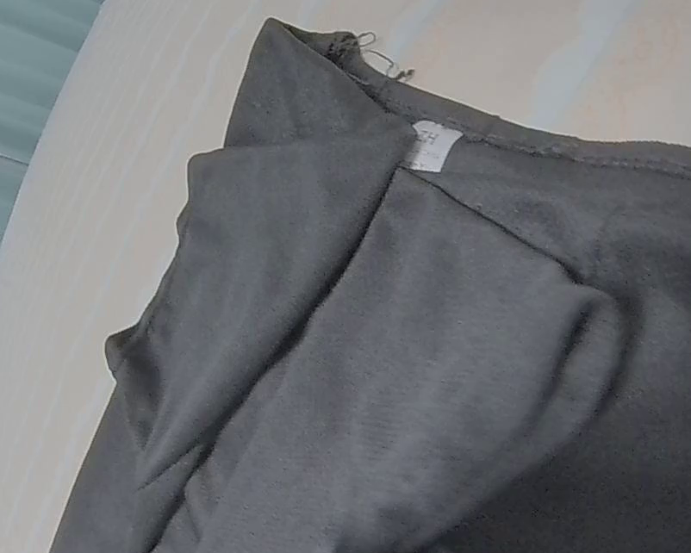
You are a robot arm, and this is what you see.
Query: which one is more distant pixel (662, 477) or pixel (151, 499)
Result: Pixel (151, 499).
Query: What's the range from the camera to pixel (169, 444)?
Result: 16.8 cm.
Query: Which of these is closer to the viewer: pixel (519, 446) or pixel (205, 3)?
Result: Pixel (519, 446).
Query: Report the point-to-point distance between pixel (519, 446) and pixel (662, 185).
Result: 6.7 cm.
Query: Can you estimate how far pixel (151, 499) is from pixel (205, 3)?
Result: 37.6 cm.
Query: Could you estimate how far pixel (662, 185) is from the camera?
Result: 9.1 cm.
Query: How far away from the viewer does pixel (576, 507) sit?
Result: 8.0 cm.
